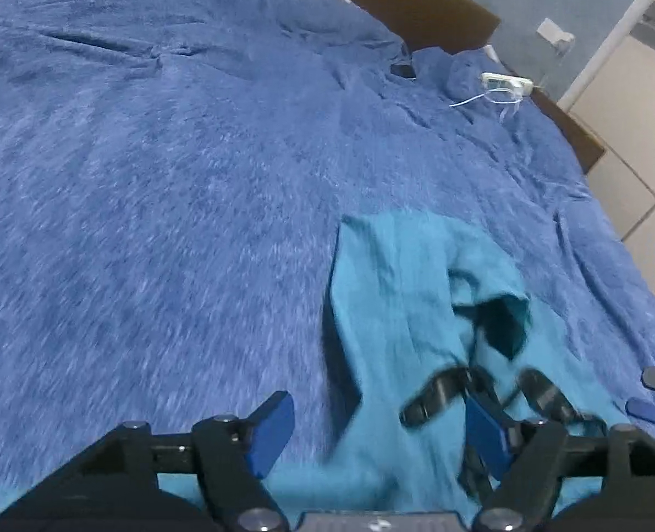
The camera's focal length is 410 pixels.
Looking at this photo, what's the depth of the teal garment located at (397, 293)? No need to be exact. approx. 306 millimeters
Checking: how far is the blue blanket located at (149, 210) from the teal garment located at (397, 293)? No need to be exact. approx. 213 millimeters
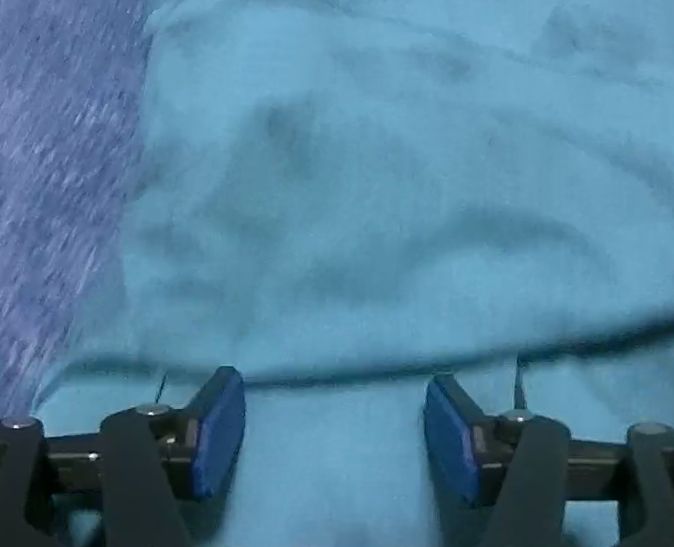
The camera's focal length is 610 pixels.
Looking at this photo, what's the depth of pixel (137, 546)? No need to be exact. approx. 67 millimeters
Checking: how far is pixel (617, 271) from pixel (416, 306)? No need to be exact. approx. 73 millimeters
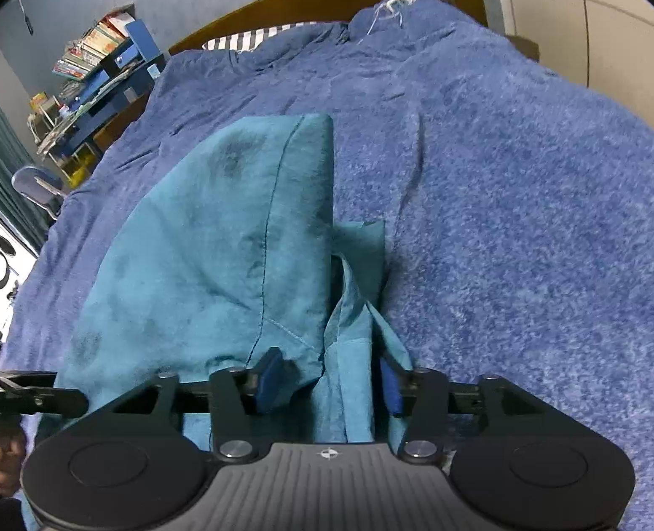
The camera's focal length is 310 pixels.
Looking at this photo, what's the depth of the fuzzy blue blanket located at (515, 208)? No need to be exact. approx. 238 millimeters
Checking: how far is pixel (557, 310) from pixel (461, 308)? No need to be exact. approx. 73 millimeters
